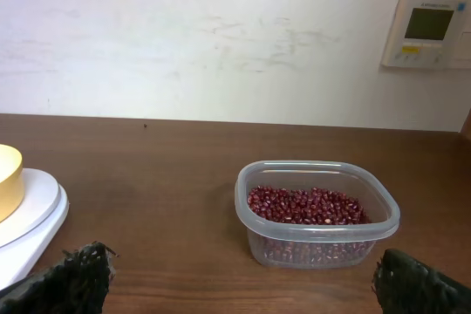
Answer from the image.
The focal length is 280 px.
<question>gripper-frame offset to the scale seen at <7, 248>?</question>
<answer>22.7 cm left, 11.8 cm down, 13.3 cm forward</answer>
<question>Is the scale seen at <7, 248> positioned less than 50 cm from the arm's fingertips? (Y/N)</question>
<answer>Y</answer>
